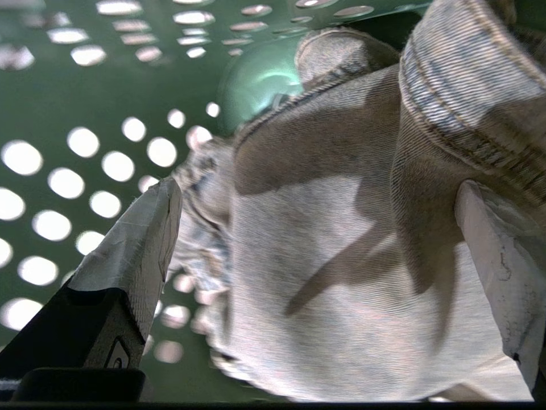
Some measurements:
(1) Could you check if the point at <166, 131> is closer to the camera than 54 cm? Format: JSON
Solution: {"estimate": true}
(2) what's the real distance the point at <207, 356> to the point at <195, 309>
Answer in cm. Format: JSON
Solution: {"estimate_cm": 3.5}
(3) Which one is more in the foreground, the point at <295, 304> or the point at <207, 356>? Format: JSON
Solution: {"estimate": "point at <295, 304>"}
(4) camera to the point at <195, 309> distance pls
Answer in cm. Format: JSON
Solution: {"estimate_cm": 27.7}
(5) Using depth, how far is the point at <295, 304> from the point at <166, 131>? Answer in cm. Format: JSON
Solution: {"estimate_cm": 15.7}
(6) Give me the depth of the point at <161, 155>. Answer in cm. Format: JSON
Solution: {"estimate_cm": 25.4}
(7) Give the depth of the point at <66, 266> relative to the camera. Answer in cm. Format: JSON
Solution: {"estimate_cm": 22.1}
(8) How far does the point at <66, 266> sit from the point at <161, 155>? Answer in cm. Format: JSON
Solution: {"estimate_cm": 9.0}
